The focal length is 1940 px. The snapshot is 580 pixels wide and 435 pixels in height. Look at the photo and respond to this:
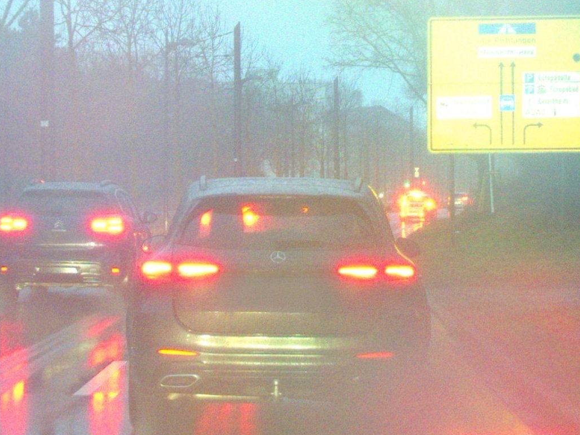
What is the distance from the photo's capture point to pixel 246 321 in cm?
1099

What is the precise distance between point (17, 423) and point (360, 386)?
6.32ft

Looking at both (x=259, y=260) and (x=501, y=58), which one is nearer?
(x=259, y=260)

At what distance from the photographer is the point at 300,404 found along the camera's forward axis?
434 inches

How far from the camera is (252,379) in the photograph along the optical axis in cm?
1098

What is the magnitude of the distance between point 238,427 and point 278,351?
0.48 m

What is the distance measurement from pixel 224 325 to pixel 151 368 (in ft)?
1.61

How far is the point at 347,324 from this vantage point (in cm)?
1101

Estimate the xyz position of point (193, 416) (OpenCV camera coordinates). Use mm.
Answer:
(-546, 1123, 11029)

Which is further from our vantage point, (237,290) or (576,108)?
(576,108)

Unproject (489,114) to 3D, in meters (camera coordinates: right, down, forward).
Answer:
(4.33, -2.22, 42.25)

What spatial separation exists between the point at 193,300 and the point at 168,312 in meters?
0.16

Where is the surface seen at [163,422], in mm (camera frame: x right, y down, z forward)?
(-715, 1149, 10943)

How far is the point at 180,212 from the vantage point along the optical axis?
36.4 ft

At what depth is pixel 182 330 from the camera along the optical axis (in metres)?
11.0

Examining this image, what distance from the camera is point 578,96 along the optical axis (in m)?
41.9

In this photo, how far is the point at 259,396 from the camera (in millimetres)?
11040

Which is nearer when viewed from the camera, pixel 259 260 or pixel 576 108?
pixel 259 260

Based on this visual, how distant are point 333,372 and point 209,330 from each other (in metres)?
0.74

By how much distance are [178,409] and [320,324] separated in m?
0.93

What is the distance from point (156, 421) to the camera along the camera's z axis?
10941 millimetres
